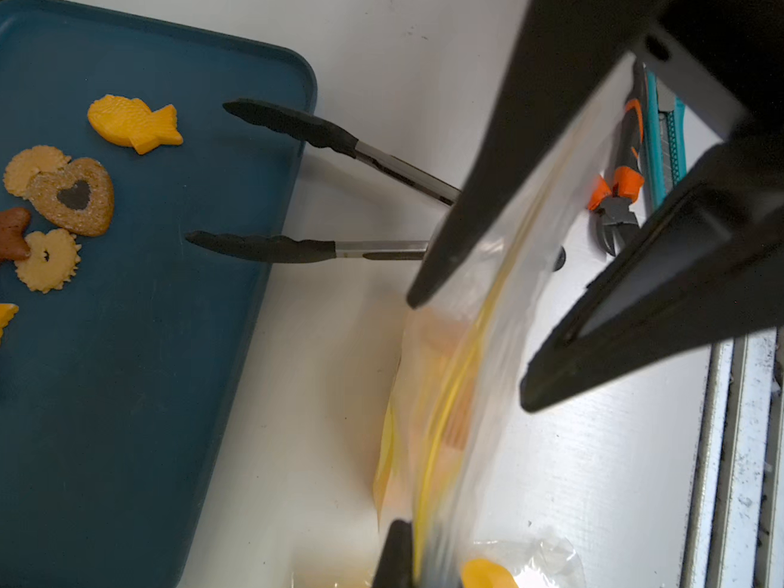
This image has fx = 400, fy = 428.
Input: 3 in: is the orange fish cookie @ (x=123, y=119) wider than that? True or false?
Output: false
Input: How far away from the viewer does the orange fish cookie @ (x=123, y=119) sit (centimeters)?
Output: 28.1 cm, roughly.
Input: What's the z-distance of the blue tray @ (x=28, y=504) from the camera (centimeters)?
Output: About 24.3 cm.
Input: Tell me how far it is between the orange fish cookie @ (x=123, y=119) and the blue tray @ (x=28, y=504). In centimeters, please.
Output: Close to 24.2 cm.
